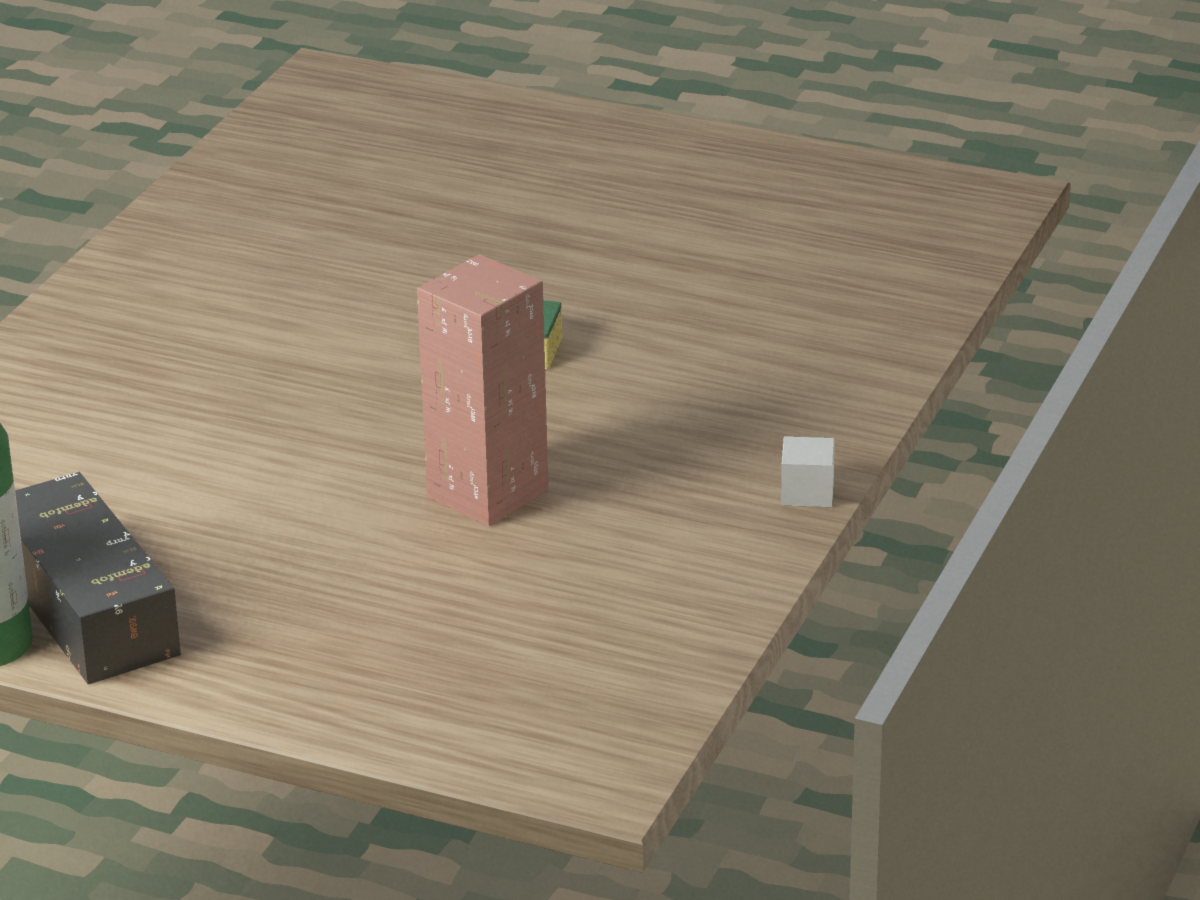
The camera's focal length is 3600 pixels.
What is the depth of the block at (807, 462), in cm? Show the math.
Actual size ≈ 5.8 cm
Edge pixels: (806, 506), (808, 437)
Size in the image = √((808 - 806)² + (506 - 437)²) = 69 px
Distance from the camera = focal length · actual size / size in the image = 3600 · 5.8 / 69 = 302.6 cm
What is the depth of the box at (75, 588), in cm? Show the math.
Actual size ≈ 10.0 cm
Edge pixels: (38, 616), (137, 543)
Size in the image = √((137 - 38)² + (616 - 543)²) = 123 px
Distance from the camera = focal length · actual size / size in the image = 3600 · 10.0 / 123 = 292.7 cm
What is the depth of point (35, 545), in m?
2.854
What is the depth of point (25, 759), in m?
3.920
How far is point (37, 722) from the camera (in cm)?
397.7
